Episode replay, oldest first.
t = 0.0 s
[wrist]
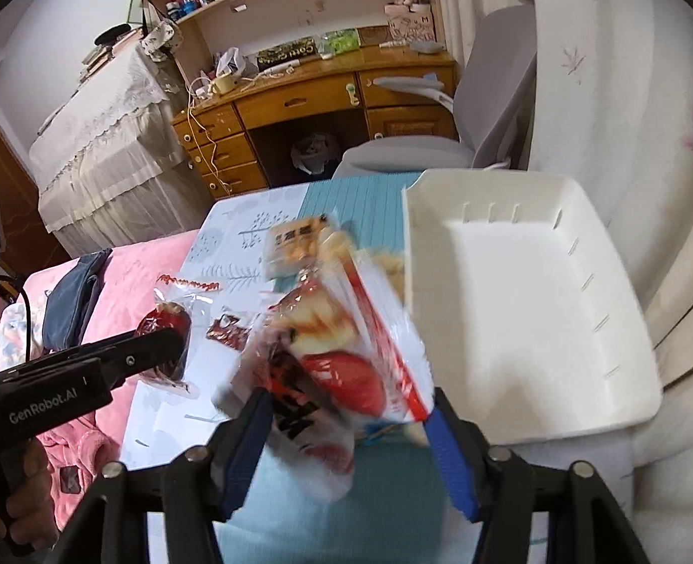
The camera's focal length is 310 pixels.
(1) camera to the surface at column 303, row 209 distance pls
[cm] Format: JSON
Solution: {"result_cm": 50}
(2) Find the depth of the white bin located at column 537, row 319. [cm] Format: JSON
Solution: {"result_cm": 30}
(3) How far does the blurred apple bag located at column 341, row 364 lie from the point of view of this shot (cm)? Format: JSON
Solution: {"result_cm": 11}
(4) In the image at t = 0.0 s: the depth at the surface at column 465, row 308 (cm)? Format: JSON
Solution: {"result_cm": 33}
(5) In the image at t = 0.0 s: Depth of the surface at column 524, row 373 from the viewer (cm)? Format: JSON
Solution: {"result_cm": 27}
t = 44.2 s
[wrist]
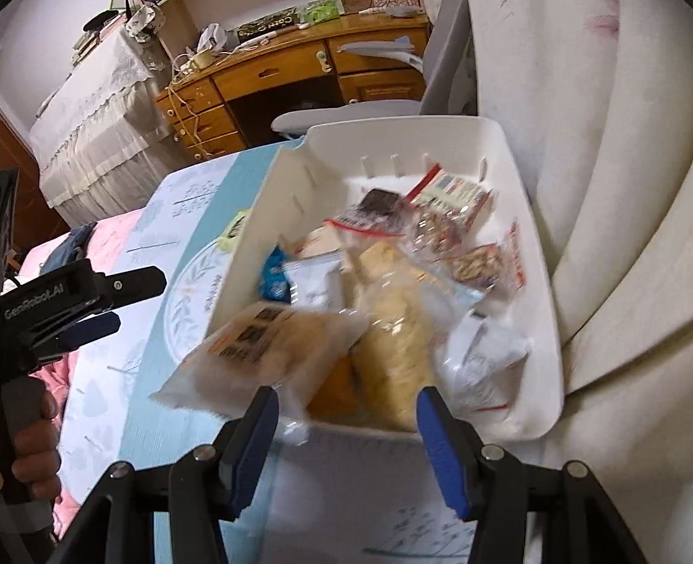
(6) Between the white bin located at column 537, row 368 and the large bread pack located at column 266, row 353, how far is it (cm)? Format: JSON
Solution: {"result_cm": 17}
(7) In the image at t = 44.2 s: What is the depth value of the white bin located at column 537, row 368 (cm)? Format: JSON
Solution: {"result_cm": 17}
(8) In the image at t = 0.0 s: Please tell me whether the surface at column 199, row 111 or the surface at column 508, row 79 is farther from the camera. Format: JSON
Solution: {"result": "surface at column 199, row 111"}
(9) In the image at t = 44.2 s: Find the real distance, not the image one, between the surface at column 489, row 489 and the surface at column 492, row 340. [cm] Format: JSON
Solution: {"result_cm": 14}
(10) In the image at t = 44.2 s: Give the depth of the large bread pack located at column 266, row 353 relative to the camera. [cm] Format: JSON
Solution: {"result_cm": 16}
